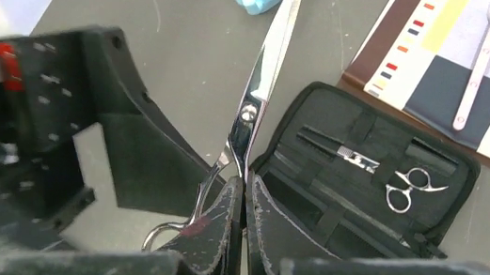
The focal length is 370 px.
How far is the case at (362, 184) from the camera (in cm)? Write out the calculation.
Actual span: about 21.8 cm
Opposite edges: (272, 139), (448, 227)
Span in the image = sqrt((448 - 272)^2 + (227 - 139)^2) = 197 px
Distance = focal length * actual span / span in the image = 370 * 21.8 / 197 = 40.9 cm
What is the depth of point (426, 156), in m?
0.408
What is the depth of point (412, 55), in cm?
46.4
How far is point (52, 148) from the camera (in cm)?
16.9
